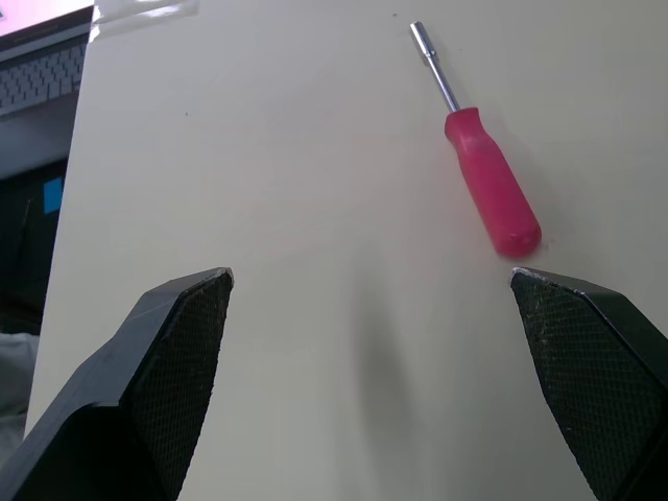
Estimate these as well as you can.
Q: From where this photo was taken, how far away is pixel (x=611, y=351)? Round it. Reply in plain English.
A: The camera is 7 cm from pixel (x=611, y=351).
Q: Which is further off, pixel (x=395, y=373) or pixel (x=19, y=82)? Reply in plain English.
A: Pixel (x=19, y=82), by depth.
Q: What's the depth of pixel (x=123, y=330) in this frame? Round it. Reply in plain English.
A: About 7 cm from the camera.
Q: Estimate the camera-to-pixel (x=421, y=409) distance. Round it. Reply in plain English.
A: Estimated at 16 cm.
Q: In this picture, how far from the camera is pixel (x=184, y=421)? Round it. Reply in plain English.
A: Maybe 7 cm.
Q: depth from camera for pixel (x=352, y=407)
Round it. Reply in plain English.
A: Maybe 16 cm.
